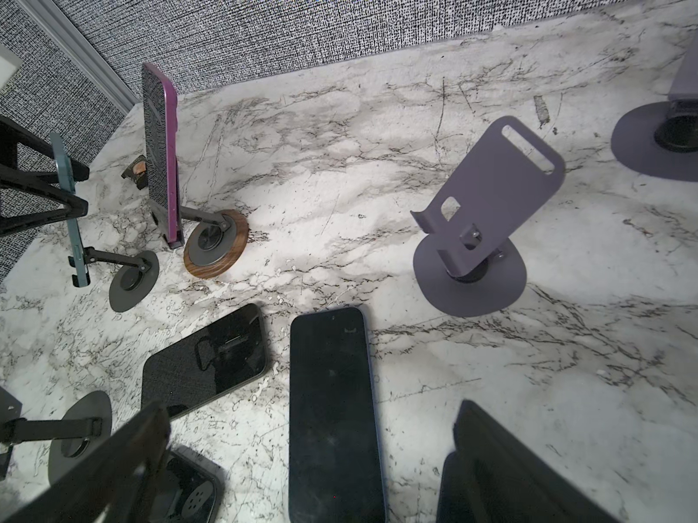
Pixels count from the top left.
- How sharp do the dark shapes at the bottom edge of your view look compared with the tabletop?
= The dark shapes at the bottom edge look blurry, while the tabletop is fairly sharp.
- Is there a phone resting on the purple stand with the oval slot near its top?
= No, that purple stand is empty.
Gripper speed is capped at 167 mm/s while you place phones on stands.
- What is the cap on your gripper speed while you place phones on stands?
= 167 mm/s
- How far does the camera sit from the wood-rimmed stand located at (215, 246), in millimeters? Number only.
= 355
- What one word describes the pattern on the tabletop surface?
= Marbled
